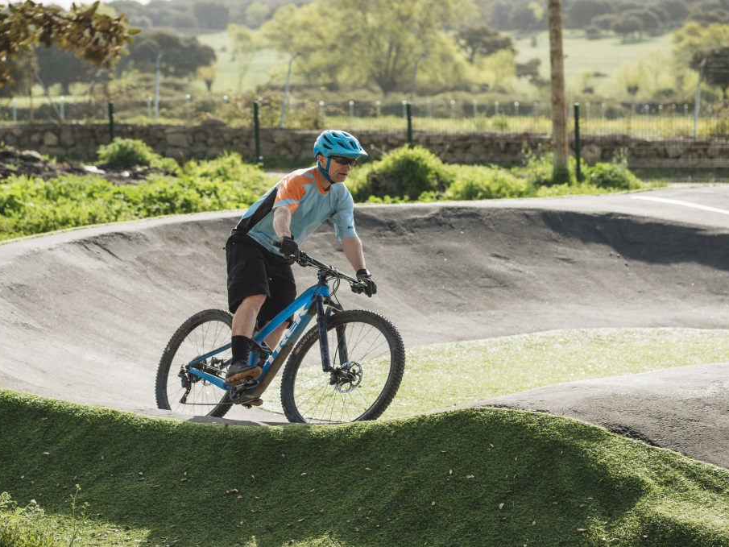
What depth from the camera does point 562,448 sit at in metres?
4.46

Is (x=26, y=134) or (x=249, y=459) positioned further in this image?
(x=26, y=134)

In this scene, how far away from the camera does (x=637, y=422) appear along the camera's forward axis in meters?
4.64

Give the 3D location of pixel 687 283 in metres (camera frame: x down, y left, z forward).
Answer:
(0.11, -3.81, 11.00)

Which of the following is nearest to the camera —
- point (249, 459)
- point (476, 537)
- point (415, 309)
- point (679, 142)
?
point (476, 537)

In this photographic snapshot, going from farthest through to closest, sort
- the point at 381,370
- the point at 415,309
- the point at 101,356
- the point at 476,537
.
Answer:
the point at 415,309 > the point at 101,356 > the point at 381,370 > the point at 476,537

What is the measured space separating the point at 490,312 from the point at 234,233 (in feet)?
15.9

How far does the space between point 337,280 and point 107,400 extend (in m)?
1.71

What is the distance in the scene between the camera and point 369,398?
233 inches

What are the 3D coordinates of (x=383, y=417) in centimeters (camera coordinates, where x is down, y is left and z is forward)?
(99, -13, 636)

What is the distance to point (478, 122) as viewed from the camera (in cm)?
3008

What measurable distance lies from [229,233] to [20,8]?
24.3 feet

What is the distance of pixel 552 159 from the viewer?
21026 millimetres

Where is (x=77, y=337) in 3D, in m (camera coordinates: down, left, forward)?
(0.56, 2.52, 8.06)

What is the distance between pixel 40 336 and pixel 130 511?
11.5ft

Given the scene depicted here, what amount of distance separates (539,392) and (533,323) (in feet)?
15.9

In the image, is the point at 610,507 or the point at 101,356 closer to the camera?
the point at 610,507

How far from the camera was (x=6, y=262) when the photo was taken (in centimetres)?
871

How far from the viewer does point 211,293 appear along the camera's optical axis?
1003cm

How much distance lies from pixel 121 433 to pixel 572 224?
826cm

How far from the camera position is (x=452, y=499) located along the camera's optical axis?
4.35 meters

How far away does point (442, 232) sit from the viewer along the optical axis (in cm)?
1180

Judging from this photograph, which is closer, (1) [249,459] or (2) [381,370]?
(1) [249,459]
